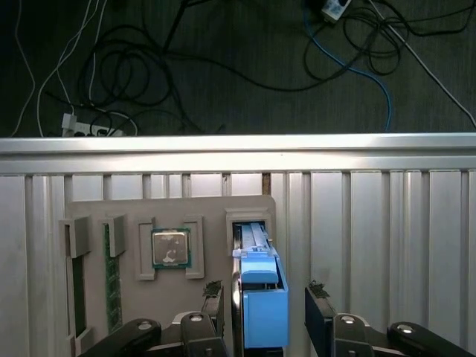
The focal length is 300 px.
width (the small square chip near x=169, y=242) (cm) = 3.4
